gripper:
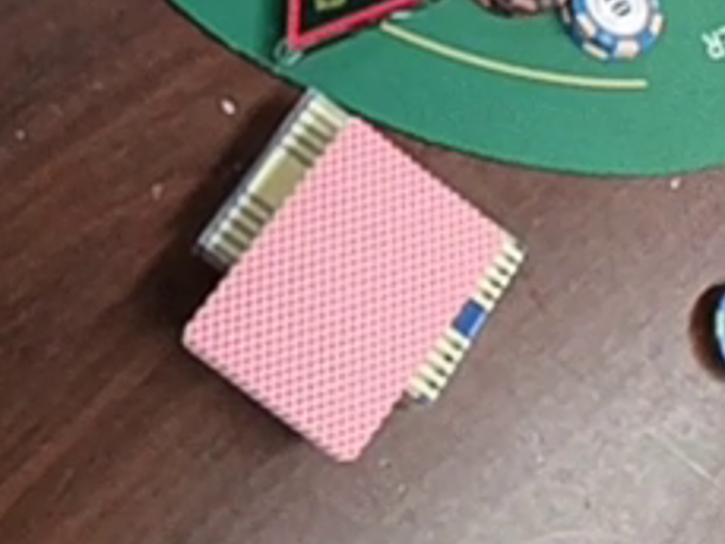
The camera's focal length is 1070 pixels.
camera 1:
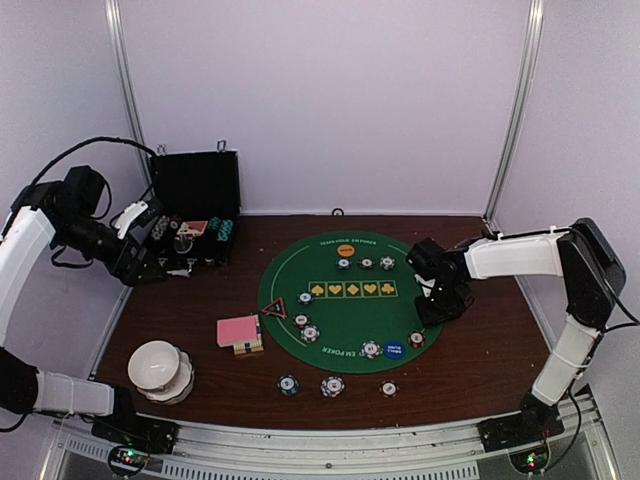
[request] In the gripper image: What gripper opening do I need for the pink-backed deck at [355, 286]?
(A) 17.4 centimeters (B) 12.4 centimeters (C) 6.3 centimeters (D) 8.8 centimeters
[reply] (C)
